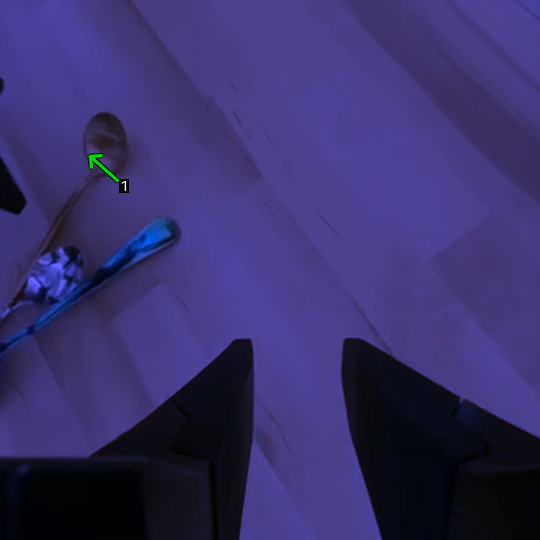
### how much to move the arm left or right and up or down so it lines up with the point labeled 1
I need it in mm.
Left by 126 mm / up by 14 mm

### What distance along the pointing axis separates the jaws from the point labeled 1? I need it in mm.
About 243 mm

